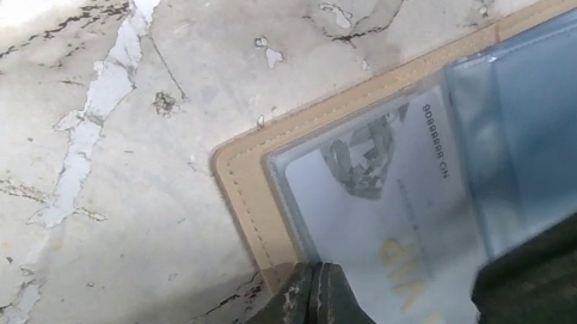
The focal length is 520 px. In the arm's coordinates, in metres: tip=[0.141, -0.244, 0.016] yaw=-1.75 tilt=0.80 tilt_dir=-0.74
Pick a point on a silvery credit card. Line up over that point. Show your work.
Silvery credit card: pixel (370, 179)
Spot straight below the gripper: (306, 267)
Offset right in the image ≈ 0.020 m
Offset up in the image ≈ 0.026 m
Image right, in the arm's axes = (cos(yaw), sin(yaw)) = (cos(-1.75), sin(-1.75)) = (-0.178, -0.984)
Image up, in the arm's axes = (-sin(yaw), cos(yaw)) = (0.984, -0.178)
Move = offset right × image right + offset up × image up = 0.020 × (-0.178, -0.984) + 0.026 × (0.984, -0.178) = (0.022, -0.024) m
Target = tip + move = (0.141, -0.244) + (0.022, -0.024) = (0.163, -0.268) m
Distance to move = √(0.022² + (-0.024)²) = 0.033 m
Already lined up (within 0.02 m)? 0.033 ≥ 0.02, so no
